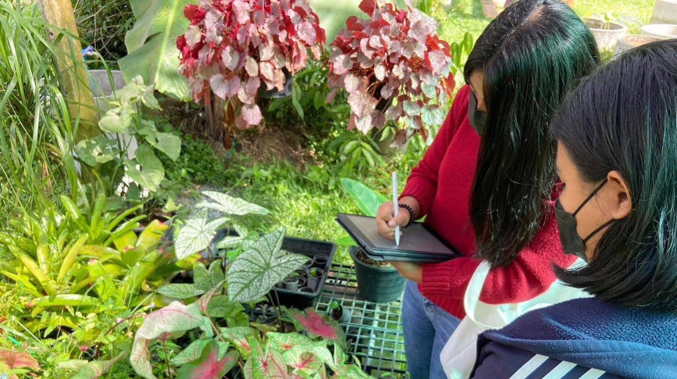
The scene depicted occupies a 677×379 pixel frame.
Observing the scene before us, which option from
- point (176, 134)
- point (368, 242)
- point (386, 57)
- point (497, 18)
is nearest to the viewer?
point (497, 18)

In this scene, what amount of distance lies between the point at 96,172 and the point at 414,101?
64.3 inches

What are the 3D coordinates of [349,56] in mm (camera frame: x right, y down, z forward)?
(56, -691, 2633)

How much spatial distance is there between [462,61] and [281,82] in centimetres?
173

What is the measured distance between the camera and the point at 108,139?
2215 mm

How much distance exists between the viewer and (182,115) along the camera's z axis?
3.54 metres

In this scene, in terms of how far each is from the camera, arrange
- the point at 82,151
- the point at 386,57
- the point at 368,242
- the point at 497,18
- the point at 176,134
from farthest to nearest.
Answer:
the point at 176,134 > the point at 386,57 > the point at 82,151 > the point at 368,242 > the point at 497,18

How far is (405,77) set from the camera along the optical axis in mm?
2643

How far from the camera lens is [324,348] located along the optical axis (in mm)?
1357

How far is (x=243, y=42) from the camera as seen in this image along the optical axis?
95.3 inches

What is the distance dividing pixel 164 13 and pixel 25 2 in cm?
80

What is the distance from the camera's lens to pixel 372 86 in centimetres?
280

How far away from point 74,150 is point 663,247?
7.01 feet

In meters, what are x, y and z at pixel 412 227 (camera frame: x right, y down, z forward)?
(0.22, 0.11, 1.52)

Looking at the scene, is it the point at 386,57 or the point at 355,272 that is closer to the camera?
the point at 355,272

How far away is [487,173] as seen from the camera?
3.77ft

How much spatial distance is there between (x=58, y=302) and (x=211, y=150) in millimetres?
1853

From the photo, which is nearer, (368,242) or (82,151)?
(368,242)

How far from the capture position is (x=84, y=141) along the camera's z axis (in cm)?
216

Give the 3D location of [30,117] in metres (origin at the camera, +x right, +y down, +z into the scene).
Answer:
(-1.17, -0.28, 1.93)

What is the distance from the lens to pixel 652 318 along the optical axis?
2.30ft

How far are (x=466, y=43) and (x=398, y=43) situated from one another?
0.97 metres
